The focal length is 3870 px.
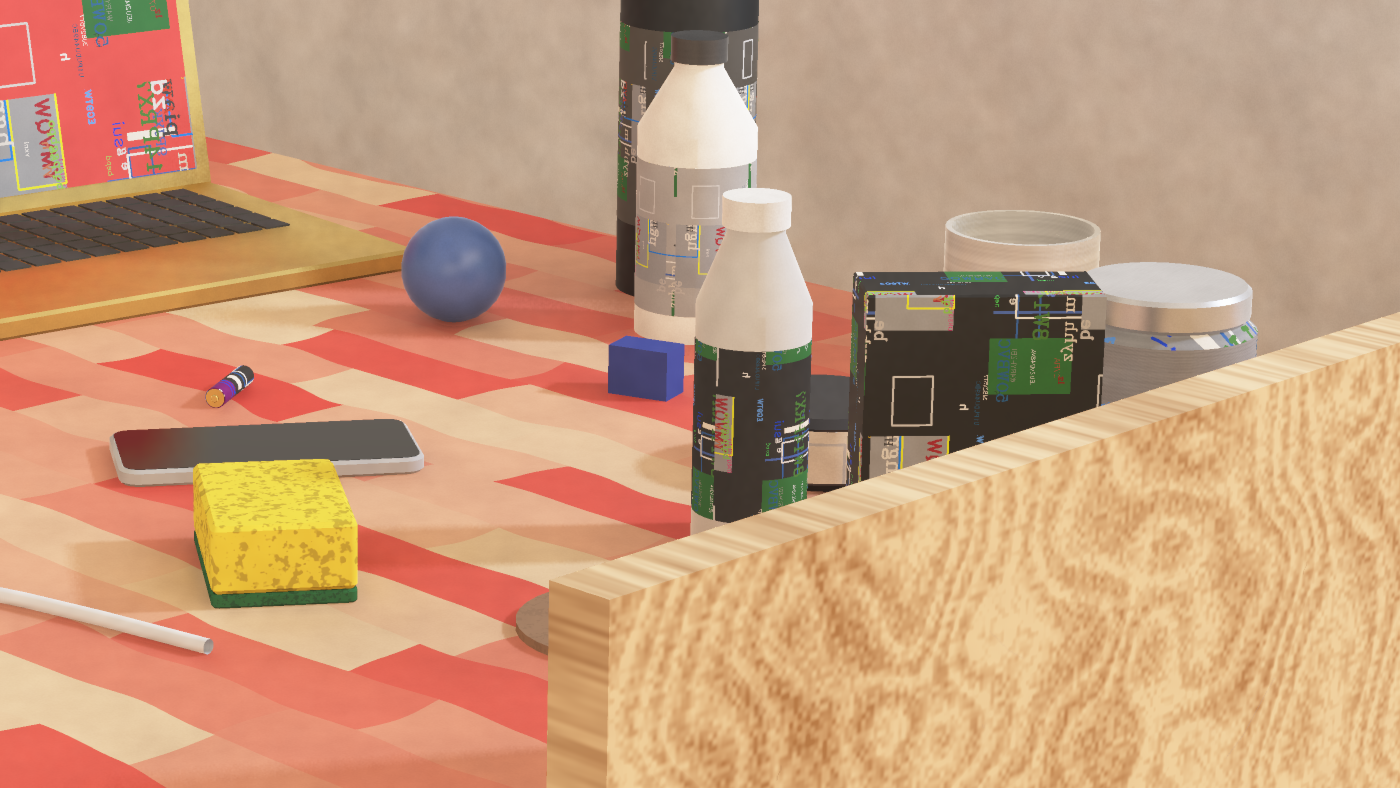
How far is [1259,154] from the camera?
2.226m

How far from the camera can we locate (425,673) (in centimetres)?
154.6

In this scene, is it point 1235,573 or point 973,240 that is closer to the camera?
point 1235,573

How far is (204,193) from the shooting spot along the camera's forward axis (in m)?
2.298

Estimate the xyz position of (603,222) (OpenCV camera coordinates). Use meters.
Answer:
(-0.065, -0.115, 2.598)

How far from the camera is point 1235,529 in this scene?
1104 millimetres

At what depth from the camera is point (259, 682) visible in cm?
153.2

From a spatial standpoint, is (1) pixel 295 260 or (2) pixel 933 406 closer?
(2) pixel 933 406

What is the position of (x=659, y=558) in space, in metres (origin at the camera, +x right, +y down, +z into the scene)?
(-0.010, 0.040, 0.939)

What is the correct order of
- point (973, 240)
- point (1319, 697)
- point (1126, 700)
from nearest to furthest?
1. point (1126, 700)
2. point (1319, 697)
3. point (973, 240)

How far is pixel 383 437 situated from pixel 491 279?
9.26 inches

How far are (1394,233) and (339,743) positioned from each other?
90.8 cm

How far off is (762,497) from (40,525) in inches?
12.67

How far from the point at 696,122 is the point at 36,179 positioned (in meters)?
0.456

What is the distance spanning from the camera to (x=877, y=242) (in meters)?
2.436

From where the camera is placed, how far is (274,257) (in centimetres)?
215.1

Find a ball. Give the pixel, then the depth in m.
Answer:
(453, 269), 2.039 m

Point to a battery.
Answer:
[229,386]

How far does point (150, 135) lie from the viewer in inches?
90.62
